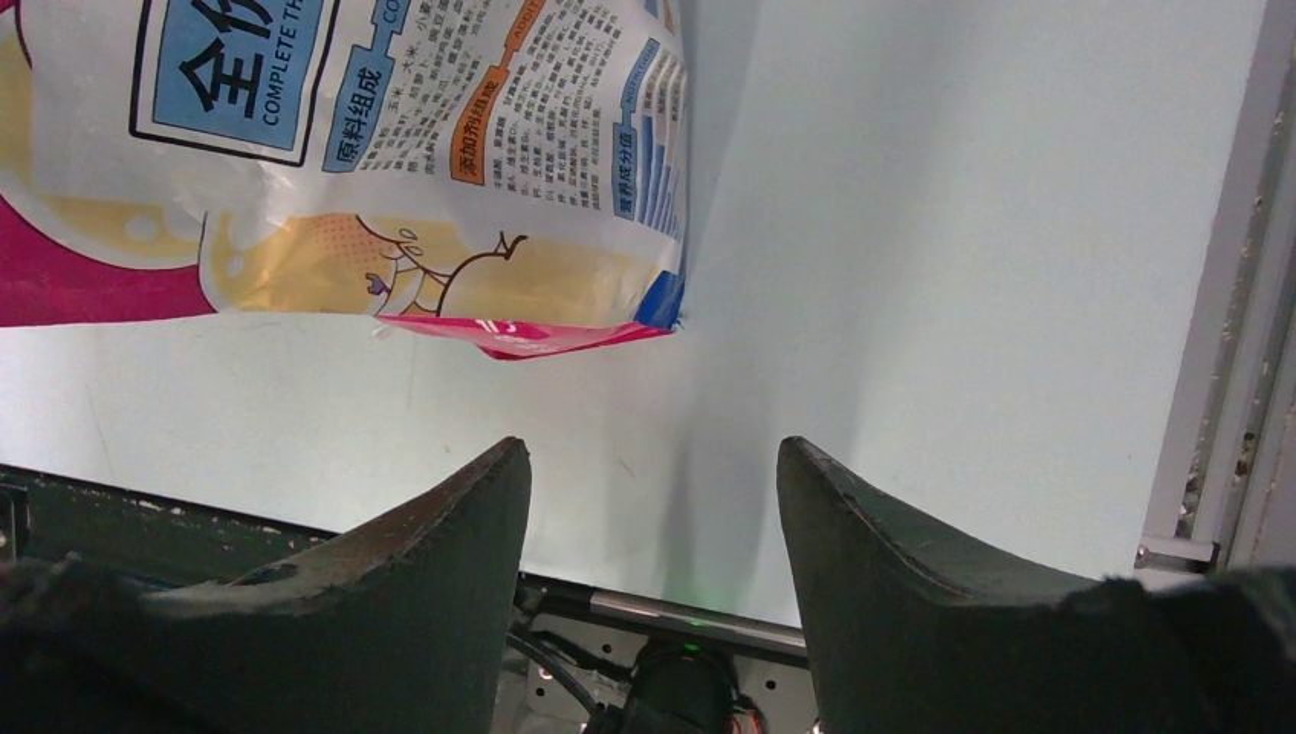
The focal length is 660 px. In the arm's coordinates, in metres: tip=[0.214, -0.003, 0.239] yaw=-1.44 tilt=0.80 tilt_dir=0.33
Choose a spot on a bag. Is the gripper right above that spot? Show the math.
Bag: pixel (402, 161)
Going straight down, the gripper lands at: (739, 356)
Gap right in the image ~ -0.077 m
Gap up in the image ~ 0.073 m
Image right, in the arm's axes = (cos(yaw), sin(yaw)) = (cos(-1.44), sin(-1.44)) = (0.130, -0.991)
Image up, in the arm's axes = (-sin(yaw), cos(yaw)) = (0.991, 0.130)
Move = gap right * image right + gap up * image up = -0.077 * (0.130, -0.991) + 0.073 * (0.991, 0.130) = (0.062, 0.086) m
New position = tip + move = (0.214, -0.003) + (0.062, 0.086) = (0.276, 0.083) m
Length of the move = sqrt(0.062**2 + 0.086**2) = 0.106 m
Lined up (within 0.02 m)? 0.106 >= 0.02, so no
